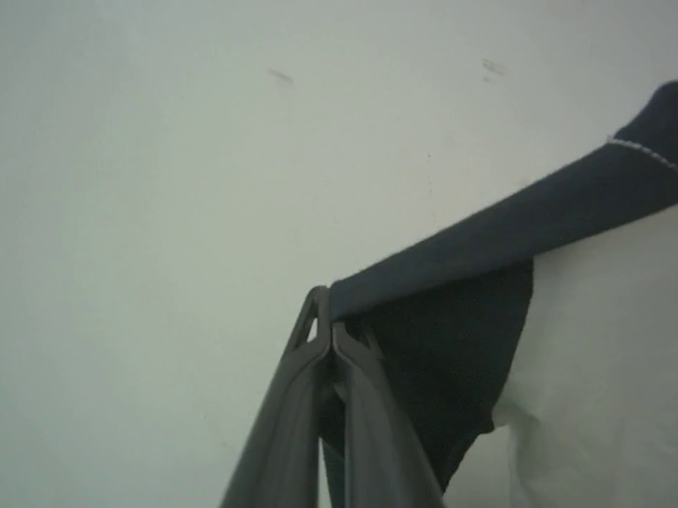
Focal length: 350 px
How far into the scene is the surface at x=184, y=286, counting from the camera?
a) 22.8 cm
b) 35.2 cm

a) 22.8 cm

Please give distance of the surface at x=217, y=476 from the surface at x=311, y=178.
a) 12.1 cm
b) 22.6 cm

b) 22.6 cm

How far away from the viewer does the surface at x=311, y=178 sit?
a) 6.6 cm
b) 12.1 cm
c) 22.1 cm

c) 22.1 cm

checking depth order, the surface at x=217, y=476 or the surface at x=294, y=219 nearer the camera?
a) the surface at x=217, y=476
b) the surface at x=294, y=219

b) the surface at x=294, y=219

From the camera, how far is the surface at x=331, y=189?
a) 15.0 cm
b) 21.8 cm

b) 21.8 cm

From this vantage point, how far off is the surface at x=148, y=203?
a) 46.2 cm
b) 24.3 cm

b) 24.3 cm

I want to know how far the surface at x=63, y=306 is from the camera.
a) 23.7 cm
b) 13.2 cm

a) 23.7 cm

